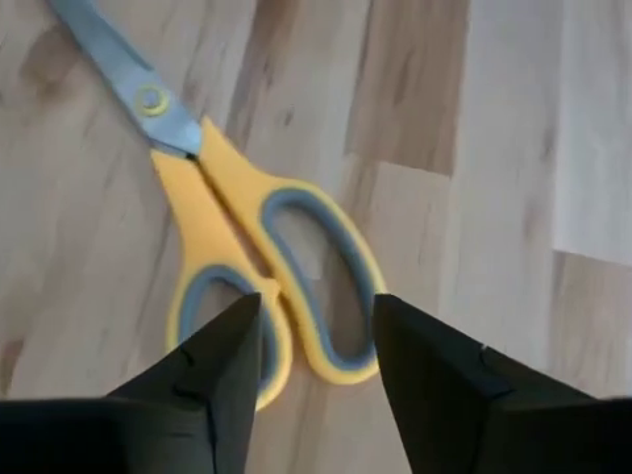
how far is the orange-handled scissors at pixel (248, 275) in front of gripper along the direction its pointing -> 2.7 cm.
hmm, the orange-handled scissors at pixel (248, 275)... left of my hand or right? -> Left.
